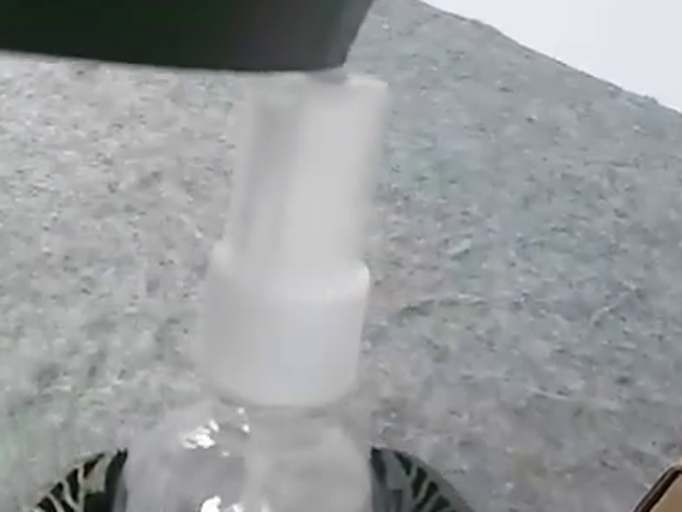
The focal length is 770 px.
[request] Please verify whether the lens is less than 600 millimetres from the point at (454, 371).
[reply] Yes.
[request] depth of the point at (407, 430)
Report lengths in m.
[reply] 0.260
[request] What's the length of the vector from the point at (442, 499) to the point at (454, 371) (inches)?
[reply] 6.8
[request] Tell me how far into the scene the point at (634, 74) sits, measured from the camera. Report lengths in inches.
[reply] 19.6
